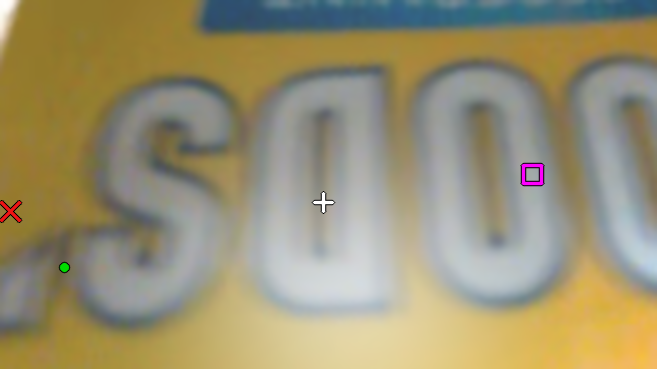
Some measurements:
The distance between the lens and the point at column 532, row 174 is 0.03 metres.
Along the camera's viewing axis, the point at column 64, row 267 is 0.03 metres out.
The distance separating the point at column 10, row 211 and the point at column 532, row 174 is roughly 0.03 metres.
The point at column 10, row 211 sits 0.03 metres from the camera.
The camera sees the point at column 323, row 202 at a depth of 0.03 metres.
